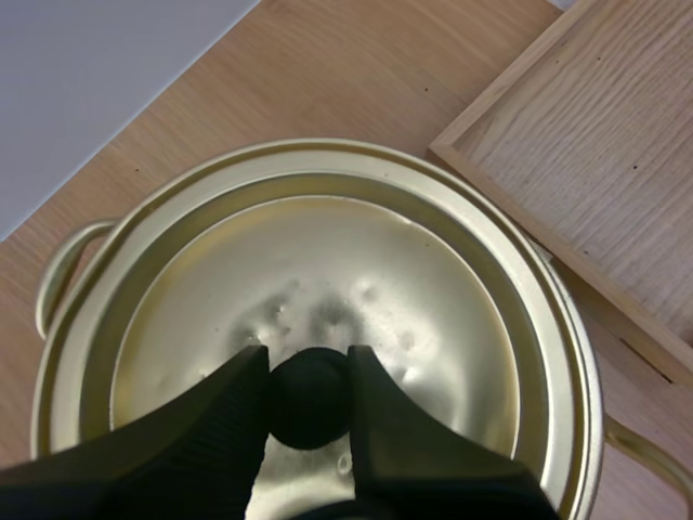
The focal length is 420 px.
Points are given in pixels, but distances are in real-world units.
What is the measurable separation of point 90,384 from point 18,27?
0.266 m

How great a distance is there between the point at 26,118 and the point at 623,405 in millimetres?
366

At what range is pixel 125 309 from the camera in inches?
5.54

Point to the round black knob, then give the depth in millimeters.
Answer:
(310, 406), 117 millimeters

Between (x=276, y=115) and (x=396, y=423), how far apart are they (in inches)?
8.09

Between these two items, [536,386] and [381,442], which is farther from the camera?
[536,386]

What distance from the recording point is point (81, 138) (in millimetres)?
248

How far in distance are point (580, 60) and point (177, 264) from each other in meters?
0.225

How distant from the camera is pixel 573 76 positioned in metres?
0.220

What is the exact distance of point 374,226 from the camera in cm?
14.8

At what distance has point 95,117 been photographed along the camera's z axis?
0.250 meters

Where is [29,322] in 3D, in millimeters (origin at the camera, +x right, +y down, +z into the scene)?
(-178, 35, 229)

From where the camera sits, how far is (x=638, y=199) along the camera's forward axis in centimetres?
20.6

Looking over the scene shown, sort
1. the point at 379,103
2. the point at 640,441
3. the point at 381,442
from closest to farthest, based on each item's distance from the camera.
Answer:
the point at 381,442 < the point at 640,441 < the point at 379,103

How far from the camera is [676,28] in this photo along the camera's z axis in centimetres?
22.1

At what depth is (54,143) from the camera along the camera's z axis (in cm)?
24.9

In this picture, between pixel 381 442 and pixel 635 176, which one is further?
pixel 635 176

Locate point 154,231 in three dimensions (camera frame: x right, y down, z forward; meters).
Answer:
(-0.067, -0.009, 0.140)
